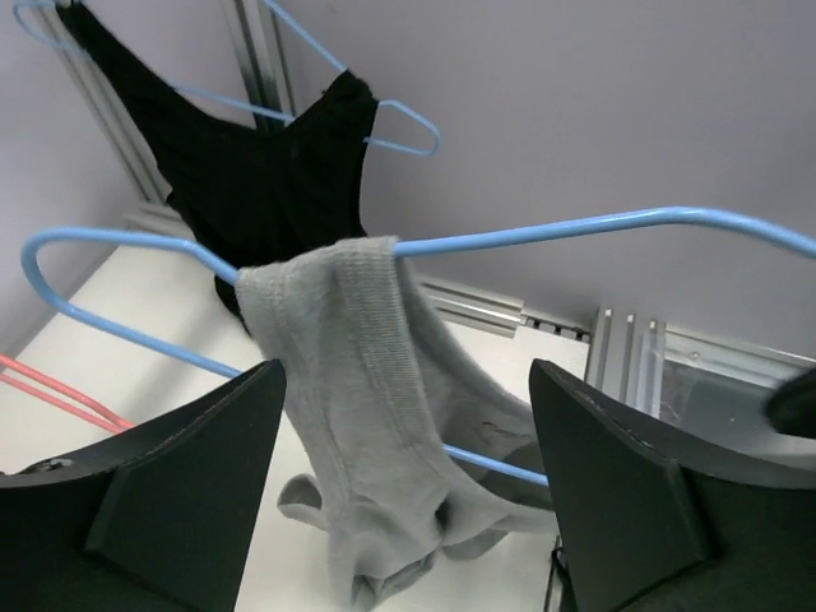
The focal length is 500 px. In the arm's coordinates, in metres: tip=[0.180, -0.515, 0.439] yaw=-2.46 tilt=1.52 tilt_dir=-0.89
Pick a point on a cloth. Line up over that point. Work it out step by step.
Cloth: at (352, 293)
Going straight down, the gripper lands at: (405, 371)
Offset right in the picture: about -0.014 m
Offset up in the picture: about 0.008 m
Picture right, in the arm's axes = (cos(yaw), sin(yaw)) = (cos(-2.46), sin(-2.46)) = (-0.777, -0.630)
Picture up, in the arm's axes = (-sin(yaw), cos(yaw)) = (0.630, -0.777)
Move = offset right * picture right + offset up * picture up = -0.014 * (-0.777, -0.630) + 0.008 * (0.630, -0.777) = (0.016, 0.003) m
Goal = tip + move = (0.180, -0.515) + (0.016, 0.003) = (0.196, -0.512) m
Length of the move = sqrt(0.016^2 + 0.003^2) = 0.016 m
Already lined up (within 0.02 m)? 0.016 < 0.02, so yes
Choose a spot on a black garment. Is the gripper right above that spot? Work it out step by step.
Black garment: at (262, 198)
Going straight down, the gripper lands at: (405, 371)
Offset right in the picture: about -0.163 m
Offset up in the picture: about 0.342 m
Picture right, in the arm's axes = (cos(yaw), sin(yaw)) = (cos(-2.46), sin(-2.46)) = (-0.777, -0.630)
Picture up, in the arm's axes = (-sin(yaw), cos(yaw)) = (0.630, -0.777)
Move = offset right * picture right + offset up * picture up = -0.163 * (-0.777, -0.630) + 0.342 * (0.630, -0.777) = (0.342, -0.163) m
Goal = tip + move = (0.180, -0.515) + (0.342, -0.163) = (0.522, -0.678) m
Length of the move = sqrt(0.342^2 + (-0.163)^2) = 0.379 m
Lined up (within 0.02 m)? 0.379 >= 0.02, so no
